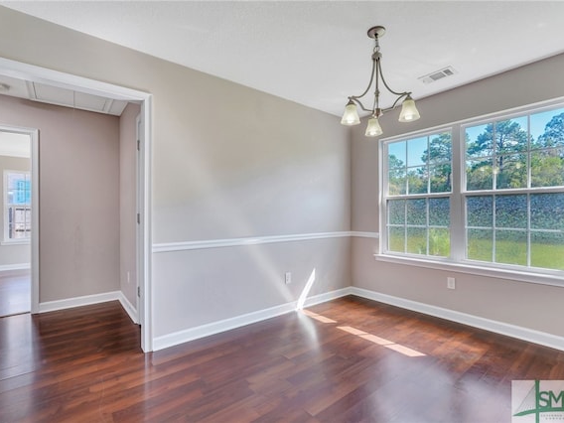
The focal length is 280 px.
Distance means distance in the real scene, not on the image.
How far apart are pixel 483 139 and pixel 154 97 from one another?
3.28 metres

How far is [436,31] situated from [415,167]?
5.63 feet

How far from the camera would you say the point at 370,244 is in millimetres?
3930

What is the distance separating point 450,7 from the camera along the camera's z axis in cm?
183

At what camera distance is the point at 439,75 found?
2749 mm

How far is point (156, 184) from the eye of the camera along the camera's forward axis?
2564 millimetres

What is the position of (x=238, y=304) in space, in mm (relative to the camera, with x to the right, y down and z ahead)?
(-456, 999, 3069)

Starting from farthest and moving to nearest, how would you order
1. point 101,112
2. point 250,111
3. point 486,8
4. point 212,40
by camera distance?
point 101,112
point 250,111
point 212,40
point 486,8

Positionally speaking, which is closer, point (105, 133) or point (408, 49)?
point (408, 49)

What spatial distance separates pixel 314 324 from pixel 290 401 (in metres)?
1.29

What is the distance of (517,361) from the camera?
2171 mm

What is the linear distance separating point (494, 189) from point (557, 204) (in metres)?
0.50

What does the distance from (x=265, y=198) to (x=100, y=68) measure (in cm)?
186

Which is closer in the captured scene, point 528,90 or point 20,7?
point 20,7

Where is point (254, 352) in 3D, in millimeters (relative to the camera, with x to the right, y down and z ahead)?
(-232, 1234, 2482)

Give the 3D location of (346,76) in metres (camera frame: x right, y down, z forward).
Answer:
(0.66, -1.36, 2.84)

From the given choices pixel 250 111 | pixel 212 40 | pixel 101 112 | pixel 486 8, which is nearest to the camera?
pixel 486 8

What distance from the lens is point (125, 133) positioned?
370 cm

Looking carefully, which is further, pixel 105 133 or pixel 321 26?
pixel 105 133

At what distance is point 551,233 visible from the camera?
2425mm

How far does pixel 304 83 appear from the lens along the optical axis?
3.04 m

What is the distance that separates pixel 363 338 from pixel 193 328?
64.9 inches

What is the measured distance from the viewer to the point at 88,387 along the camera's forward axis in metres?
2.03
